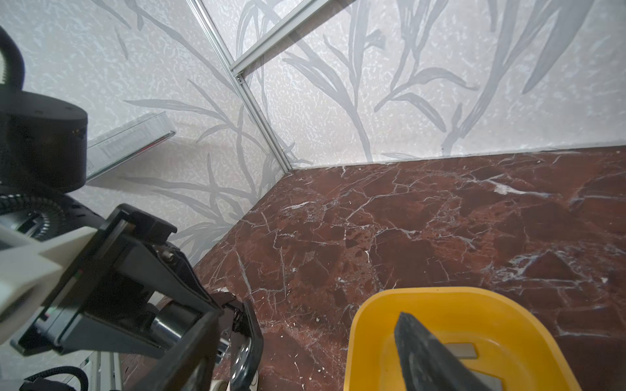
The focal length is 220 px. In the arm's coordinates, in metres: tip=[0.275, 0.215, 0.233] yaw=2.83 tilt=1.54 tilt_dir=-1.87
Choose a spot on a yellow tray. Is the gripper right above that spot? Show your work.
Yellow tray: pixel (372, 305)
Spot straight below the gripper: below the image
Offset right in the image: about 0.011 m
Offset up in the image: about 0.111 m
Image right, in the arm's axes = (cos(yaw), sin(yaw)) = (cos(2.83), sin(2.83)) = (-0.952, 0.307)
Image up, in the arm's axes = (-sin(yaw), cos(yaw)) = (-0.307, -0.952)
Move = offset right * image right + offset up * image up = 0.011 * (-0.952, 0.307) + 0.111 * (-0.307, -0.952) = (-0.045, -0.102) m
Target = tip + move = (0.275, 0.215) + (-0.045, -0.102) = (0.230, 0.113) m
Length of the move = sqrt((-0.045)^2 + (-0.102)^2) = 0.111 m
Lined up (within 0.02 m)? 0.111 >= 0.02, so no
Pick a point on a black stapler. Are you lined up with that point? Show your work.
Black stapler: pixel (248, 341)
Spot straight below the gripper: below the image
Offset right in the image: about -0.070 m
Offset up in the image: about 0.036 m
Image right, in the arm's axes = (cos(yaw), sin(yaw)) = (cos(2.83), sin(2.83)) = (-0.952, 0.307)
Image up, in the arm's axes = (-sin(yaw), cos(yaw)) = (-0.307, -0.952)
Move = offset right * image right + offset up * image up = -0.070 * (-0.952, 0.307) + 0.036 * (-0.307, -0.952) = (0.056, -0.056) m
Target = tip + move = (0.275, 0.215) + (0.056, -0.056) = (0.331, 0.159) m
Length of the move = sqrt(0.056^2 + (-0.056)^2) = 0.079 m
Lined up (within 0.02 m)? 0.079 >= 0.02, so no
